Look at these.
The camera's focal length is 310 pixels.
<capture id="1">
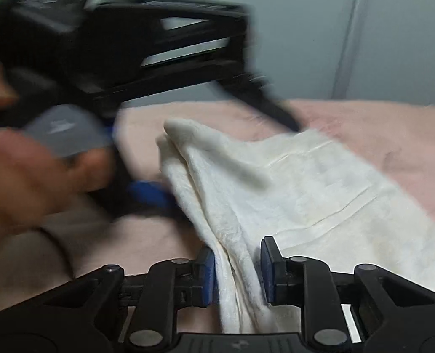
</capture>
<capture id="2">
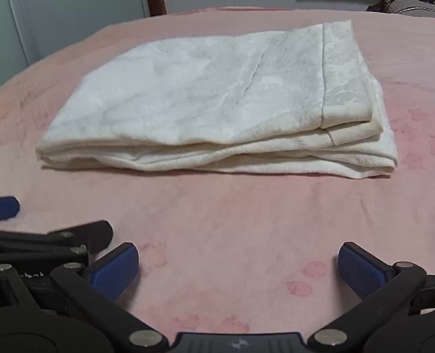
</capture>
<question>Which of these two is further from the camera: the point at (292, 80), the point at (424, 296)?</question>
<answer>the point at (292, 80)</answer>
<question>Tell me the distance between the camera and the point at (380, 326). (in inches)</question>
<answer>2.3in</answer>
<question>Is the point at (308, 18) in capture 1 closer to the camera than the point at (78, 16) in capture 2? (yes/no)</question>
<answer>yes</answer>
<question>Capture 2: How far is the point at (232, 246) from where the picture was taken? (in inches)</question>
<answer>6.3in</answer>
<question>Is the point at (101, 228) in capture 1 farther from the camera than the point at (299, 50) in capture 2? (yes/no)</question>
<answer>no</answer>
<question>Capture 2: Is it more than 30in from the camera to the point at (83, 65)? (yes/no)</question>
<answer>no</answer>
